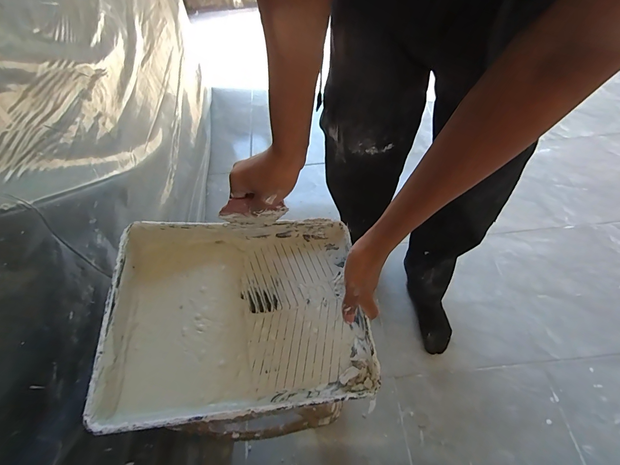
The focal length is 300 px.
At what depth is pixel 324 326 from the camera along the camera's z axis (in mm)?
464

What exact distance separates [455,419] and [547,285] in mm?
500

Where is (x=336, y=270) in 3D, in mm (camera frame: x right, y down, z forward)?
(44, 64, 513)

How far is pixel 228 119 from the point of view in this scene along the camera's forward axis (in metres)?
1.395

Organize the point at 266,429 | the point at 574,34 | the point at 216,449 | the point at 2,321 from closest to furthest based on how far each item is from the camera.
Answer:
1. the point at 574,34
2. the point at 2,321
3. the point at 266,429
4. the point at 216,449

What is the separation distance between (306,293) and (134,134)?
0.512 meters

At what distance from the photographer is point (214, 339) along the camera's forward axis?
43.8 centimetres

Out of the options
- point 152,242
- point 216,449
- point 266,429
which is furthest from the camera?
point 216,449

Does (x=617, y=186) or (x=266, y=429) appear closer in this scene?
(x=266, y=429)

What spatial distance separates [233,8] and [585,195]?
2.033 meters

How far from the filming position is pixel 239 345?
0.441 m

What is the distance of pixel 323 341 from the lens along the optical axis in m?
0.452

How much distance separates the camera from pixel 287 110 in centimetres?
35.2

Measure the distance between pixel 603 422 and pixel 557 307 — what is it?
0.943ft

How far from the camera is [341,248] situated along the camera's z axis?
53.2cm

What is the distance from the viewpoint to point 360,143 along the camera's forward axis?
0.581m

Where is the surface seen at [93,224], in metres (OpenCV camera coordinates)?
(-0.345, -0.013, 0.484)

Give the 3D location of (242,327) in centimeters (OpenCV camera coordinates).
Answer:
(-10.1, 14.2, 45.7)

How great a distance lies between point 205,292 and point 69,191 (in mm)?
233

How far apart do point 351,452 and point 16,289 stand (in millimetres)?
753

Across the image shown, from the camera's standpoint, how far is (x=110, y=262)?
0.515m

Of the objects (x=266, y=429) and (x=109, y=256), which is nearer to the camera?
(x=109, y=256)
